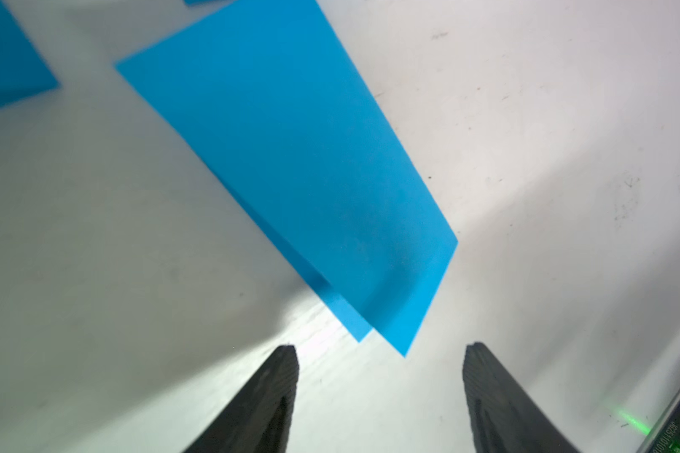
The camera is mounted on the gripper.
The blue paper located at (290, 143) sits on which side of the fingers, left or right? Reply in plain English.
Compared with the jaws, the blue paper located at (290, 143) is off to the left.
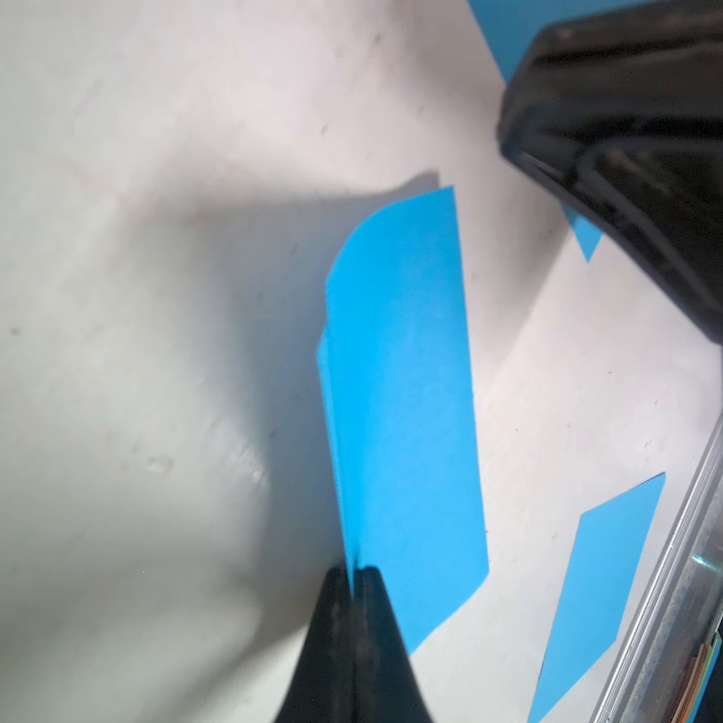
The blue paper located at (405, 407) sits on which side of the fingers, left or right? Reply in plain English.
Compared with the jaws, the blue paper is off to the right.
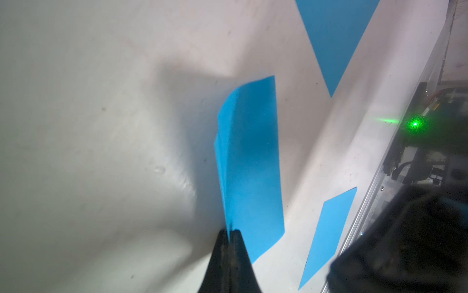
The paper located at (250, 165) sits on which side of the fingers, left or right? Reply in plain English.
Compared with the jaws, the paper is off to the right.
